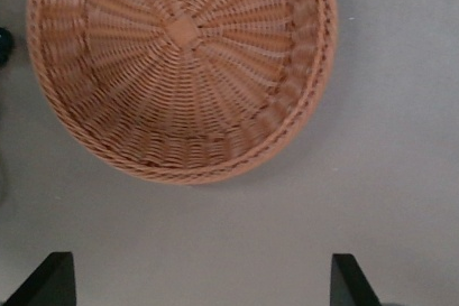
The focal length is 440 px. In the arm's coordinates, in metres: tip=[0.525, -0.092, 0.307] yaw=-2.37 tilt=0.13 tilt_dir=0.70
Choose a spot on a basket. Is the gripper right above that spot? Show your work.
Basket: at (182, 0)
Spot straight below the gripper: (260, 130)
Offset right in the picture ≈ -0.079 m
Offset up in the picture ≈ 0.127 m
Picture right, in the arm's axes = (cos(yaw), sin(yaw)) = (cos(-2.37), sin(-2.37)) = (-0.717, -0.697)
Picture up, in the arm's axes = (-sin(yaw), cos(yaw)) = (0.697, -0.717)
Move = offset right × picture right + offset up × picture up = -0.079 × (-0.717, -0.697) + 0.127 × (0.697, -0.717) = (0.145, -0.036) m
Target = tip + move = (0.525, -0.092) + (0.145, -0.036) = (0.670, -0.128) m
Length of the move = √(0.145² + (-0.036)²) = 0.149 m
Lined up (within 0.02 m)? 0.149 ≥ 0.02, so no
